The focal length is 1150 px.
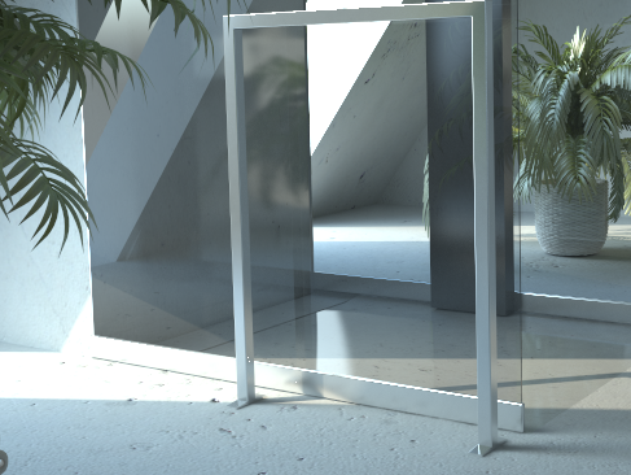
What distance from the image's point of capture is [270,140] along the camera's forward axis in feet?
8.55

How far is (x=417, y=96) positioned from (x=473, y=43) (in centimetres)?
26

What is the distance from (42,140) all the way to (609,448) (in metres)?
1.66

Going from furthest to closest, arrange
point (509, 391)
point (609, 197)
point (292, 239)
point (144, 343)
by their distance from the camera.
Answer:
1. point (609, 197)
2. point (144, 343)
3. point (292, 239)
4. point (509, 391)

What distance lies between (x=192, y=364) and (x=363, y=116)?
794 millimetres

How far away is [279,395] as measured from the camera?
265cm

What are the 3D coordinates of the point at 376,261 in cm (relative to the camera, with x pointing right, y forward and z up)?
(13, 249, -5)

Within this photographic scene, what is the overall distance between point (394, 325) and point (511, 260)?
32cm

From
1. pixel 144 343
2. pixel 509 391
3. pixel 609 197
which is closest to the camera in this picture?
pixel 509 391

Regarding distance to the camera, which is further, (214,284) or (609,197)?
(609,197)

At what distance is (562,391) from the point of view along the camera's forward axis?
262 centimetres

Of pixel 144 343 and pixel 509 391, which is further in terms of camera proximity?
pixel 144 343

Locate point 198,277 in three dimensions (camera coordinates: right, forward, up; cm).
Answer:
(-28, 279, -9)

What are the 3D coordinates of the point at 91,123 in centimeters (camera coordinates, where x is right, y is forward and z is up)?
(-57, 293, 29)

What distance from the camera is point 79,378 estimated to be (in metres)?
2.85

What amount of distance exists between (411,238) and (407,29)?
44 centimetres

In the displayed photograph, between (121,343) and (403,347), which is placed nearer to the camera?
(403,347)

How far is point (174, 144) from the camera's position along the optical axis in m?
2.77

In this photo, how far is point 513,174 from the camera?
2270 mm

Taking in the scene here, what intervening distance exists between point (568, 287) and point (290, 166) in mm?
1121

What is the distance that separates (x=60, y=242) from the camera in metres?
3.05

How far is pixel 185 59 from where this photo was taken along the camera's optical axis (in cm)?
272

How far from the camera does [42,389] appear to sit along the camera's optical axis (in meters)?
2.76
